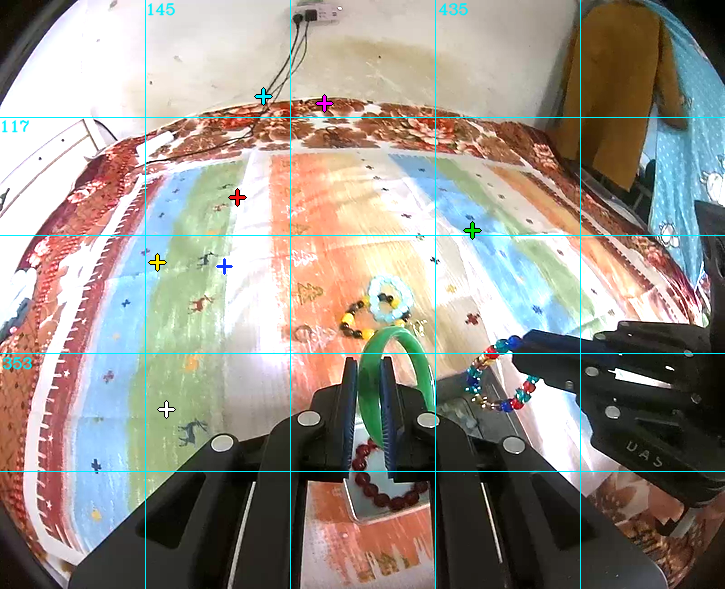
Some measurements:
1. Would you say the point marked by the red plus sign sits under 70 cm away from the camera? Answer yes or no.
yes
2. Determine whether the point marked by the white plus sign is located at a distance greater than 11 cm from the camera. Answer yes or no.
yes
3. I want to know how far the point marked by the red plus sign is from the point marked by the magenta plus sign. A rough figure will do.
Close to 62 cm.
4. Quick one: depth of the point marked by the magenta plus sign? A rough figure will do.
82 cm or so.
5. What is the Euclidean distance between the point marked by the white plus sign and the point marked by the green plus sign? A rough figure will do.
My estimate is 53 cm.
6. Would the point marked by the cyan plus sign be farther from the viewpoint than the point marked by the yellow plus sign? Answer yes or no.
yes
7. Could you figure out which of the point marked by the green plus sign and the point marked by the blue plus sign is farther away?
It would be the point marked by the green plus sign.
